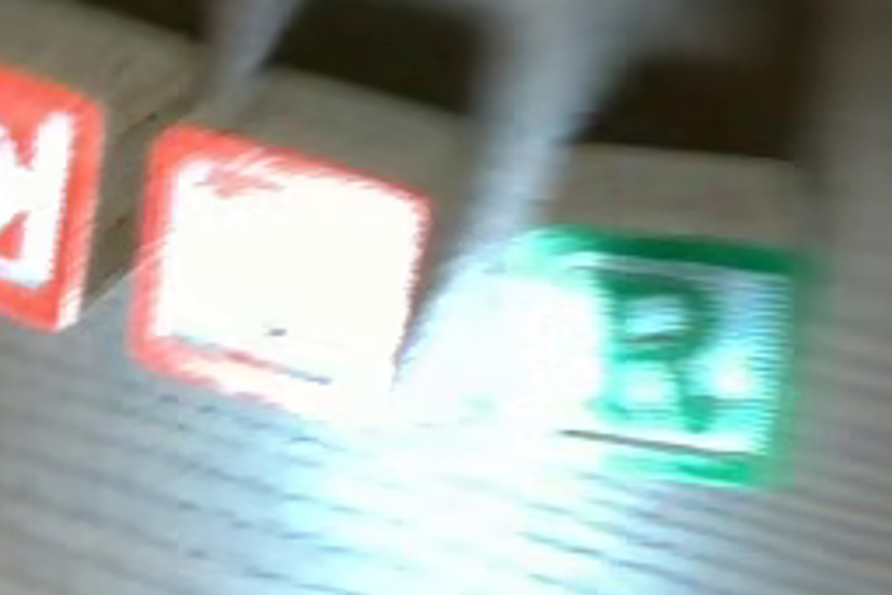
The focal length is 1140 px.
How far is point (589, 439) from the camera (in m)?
0.129
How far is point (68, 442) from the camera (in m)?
0.179
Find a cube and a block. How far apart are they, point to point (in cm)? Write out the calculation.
Cube: at (292, 194), depth ≈ 12.4 cm
Block: at (19, 89), depth ≈ 12.4 cm
Gap across the image ≈ 3.2 cm
Depth gap = 12.4 - 12.4 = 0.0 cm
Straight-line distance = √(gap across the image² + depth gap²) = √(3.2² + 0.0²) = 3.2 cm
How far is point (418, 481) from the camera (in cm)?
17.1
